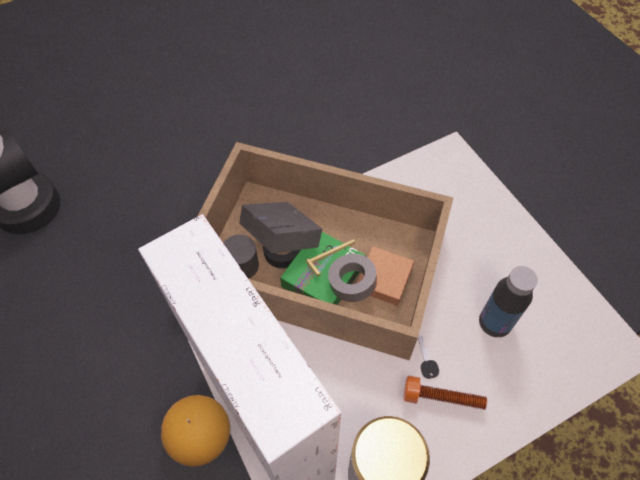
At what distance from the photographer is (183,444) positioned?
23.41 inches

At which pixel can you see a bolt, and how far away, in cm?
(440, 394), 65.8 cm

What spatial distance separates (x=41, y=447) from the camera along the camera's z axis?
655 millimetres

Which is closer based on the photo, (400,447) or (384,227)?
(400,447)

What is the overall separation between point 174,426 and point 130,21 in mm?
754

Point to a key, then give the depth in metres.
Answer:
(427,363), 0.696 metres

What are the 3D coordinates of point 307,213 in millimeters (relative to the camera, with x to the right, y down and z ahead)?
(-18, -37, 811)

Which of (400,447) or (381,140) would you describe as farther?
(381,140)

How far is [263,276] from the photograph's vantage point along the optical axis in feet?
2.493

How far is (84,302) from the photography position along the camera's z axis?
0.748 m

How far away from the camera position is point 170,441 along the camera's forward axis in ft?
1.968

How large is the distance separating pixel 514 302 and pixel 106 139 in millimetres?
642

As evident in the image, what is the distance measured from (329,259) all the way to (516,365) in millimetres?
262

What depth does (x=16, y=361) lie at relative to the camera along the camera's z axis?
0.708 metres

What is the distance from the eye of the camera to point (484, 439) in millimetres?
653

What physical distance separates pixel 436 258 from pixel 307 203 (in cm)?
21.7

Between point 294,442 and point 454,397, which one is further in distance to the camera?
point 454,397

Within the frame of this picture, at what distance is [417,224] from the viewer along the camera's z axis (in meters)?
0.793

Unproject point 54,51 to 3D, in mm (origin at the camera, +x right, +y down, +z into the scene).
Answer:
(-459, -326, 996)
